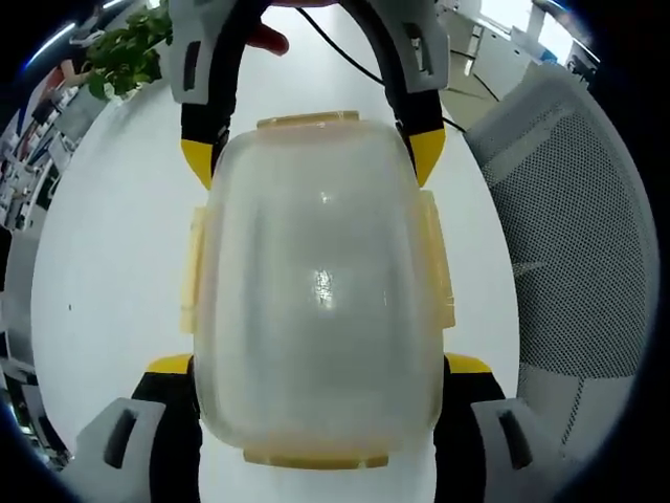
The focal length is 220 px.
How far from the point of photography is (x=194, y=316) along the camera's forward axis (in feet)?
0.259

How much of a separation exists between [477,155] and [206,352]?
0.312 metres

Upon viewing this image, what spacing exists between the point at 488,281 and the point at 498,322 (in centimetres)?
3.7

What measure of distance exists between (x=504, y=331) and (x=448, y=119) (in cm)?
24.1

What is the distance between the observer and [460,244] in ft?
0.533

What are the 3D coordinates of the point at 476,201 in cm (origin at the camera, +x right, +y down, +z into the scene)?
(14.3, -5.0, 17.5)

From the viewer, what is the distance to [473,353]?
0.134 metres

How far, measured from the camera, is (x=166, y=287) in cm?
16.3

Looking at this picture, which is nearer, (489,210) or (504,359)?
(504,359)

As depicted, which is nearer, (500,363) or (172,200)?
(500,363)

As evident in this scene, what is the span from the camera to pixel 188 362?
77 mm

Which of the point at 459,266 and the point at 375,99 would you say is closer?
the point at 459,266

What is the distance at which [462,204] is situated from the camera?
0.174 meters

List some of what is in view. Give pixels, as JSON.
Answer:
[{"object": "white table", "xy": [105, 272]}, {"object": "green plant", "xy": [120, 52]}, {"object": "black cable", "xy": [345, 57]}, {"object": "clear plastic container", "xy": [314, 293]}, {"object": "grey mesh chair", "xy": [571, 230]}]

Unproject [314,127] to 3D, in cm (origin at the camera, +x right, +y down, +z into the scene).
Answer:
(-0.7, -6.9, 10.7)

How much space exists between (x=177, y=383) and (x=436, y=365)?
0.104 metres

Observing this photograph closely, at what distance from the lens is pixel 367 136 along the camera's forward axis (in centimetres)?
10.4

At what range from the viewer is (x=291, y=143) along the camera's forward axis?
0.354ft
